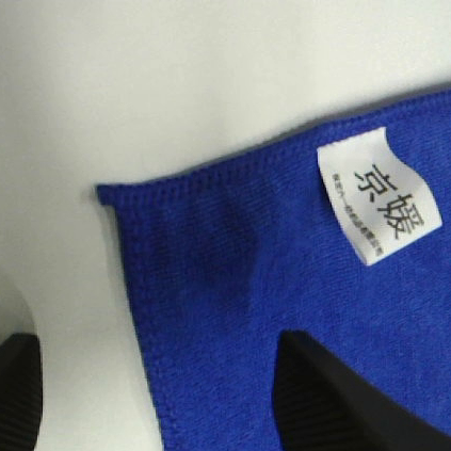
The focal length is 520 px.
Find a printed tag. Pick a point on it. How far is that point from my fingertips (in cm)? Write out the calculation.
Where the fingertips would meet: pixel (156, 370), depth ≈ 12.1 cm
Printed tag: pixel (385, 207), depth ≈ 14.4 cm
Ahead = object depth - fingertip depth = 14.4 - 12.1 = 2.3 cm
Right of the fingertips ≈ 6.2 cm
Down from the fingertips ≈ -3.9 cm
Distance = √(ahead² + right² + down²) = √(2.3² + 6.2² + (-3.9)²) = 7.7 cm
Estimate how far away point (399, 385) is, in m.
0.187
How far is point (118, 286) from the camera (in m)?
0.131
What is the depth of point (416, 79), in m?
0.155
